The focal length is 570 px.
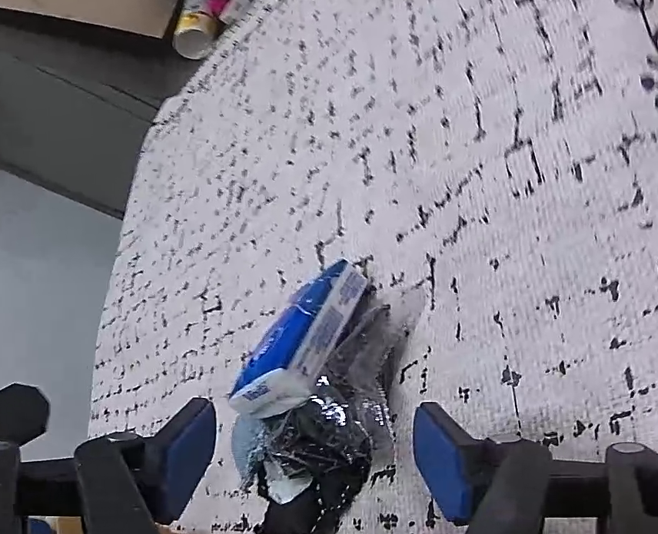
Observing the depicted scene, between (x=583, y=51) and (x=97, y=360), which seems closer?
(x=583, y=51)

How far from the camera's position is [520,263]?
197mm

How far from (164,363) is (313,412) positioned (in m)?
0.274

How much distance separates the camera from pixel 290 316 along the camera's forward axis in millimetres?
254

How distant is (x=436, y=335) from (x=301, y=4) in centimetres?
37.3

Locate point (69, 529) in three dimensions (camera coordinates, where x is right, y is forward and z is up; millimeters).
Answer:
(-140, 266, -142)

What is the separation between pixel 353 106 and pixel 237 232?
139 mm

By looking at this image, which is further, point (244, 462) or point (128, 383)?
point (128, 383)

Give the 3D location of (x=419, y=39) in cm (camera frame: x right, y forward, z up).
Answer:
(5.3, 31.2, 13.1)

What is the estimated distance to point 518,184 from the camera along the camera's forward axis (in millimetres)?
209

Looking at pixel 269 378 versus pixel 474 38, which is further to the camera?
pixel 474 38

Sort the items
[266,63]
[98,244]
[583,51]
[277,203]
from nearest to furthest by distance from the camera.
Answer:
[583,51], [277,203], [266,63], [98,244]

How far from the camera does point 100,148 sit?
4.955 feet

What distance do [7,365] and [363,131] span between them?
1393 mm

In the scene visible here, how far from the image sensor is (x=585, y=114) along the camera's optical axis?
191 millimetres

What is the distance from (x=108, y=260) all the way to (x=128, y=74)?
997mm

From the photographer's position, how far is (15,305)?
1436 mm

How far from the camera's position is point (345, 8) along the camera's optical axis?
41.2 cm

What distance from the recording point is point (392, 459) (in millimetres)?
220

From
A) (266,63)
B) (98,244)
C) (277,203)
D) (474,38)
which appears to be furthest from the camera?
(98,244)

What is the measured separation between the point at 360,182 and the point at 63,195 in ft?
5.270

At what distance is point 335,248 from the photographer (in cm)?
31.1

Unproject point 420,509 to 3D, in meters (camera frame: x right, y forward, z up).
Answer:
(0.035, 0.201, -0.091)
